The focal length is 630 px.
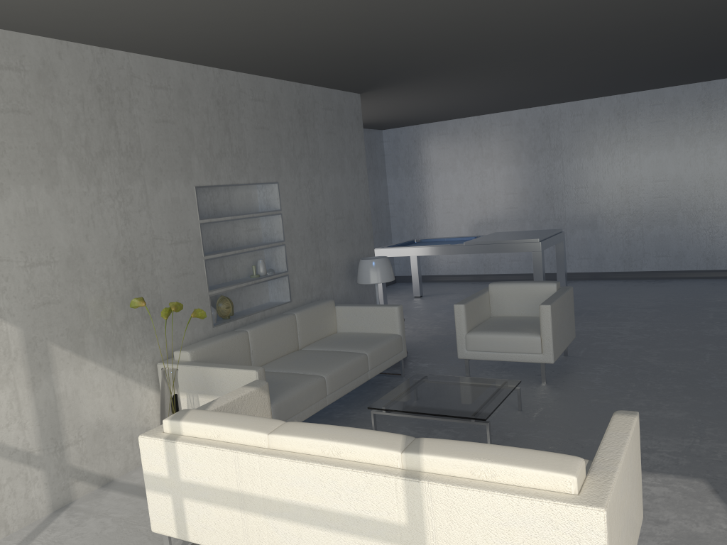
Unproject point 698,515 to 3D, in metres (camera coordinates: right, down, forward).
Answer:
(1.45, 1.05, 2.73)

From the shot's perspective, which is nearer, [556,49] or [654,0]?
[654,0]

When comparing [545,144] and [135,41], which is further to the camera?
[545,144]

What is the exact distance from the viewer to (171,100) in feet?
13.5

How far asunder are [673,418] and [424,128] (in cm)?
683

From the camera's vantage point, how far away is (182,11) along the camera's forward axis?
3147mm

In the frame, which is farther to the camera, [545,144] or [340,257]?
[545,144]

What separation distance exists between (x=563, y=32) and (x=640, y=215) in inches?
188

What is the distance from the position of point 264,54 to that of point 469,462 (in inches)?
126

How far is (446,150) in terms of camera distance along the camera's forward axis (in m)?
9.68

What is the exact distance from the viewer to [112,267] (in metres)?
3.70

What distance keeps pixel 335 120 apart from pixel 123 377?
3.16 metres

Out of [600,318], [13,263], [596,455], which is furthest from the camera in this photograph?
[600,318]

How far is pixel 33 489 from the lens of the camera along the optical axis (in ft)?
10.7

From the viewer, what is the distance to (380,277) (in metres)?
5.60

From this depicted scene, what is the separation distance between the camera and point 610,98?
844cm

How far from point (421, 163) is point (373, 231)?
1.32 metres

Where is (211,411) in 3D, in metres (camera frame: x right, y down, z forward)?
(-0.65, 0.59, 2.68)

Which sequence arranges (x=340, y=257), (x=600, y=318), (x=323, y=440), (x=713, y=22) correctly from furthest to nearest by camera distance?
1. (x=600, y=318)
2. (x=340, y=257)
3. (x=713, y=22)
4. (x=323, y=440)

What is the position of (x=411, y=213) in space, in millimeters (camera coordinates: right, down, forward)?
(772, -943, 10138)

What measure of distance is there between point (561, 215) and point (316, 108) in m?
4.73

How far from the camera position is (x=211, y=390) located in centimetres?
373

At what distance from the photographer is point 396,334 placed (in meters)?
5.07
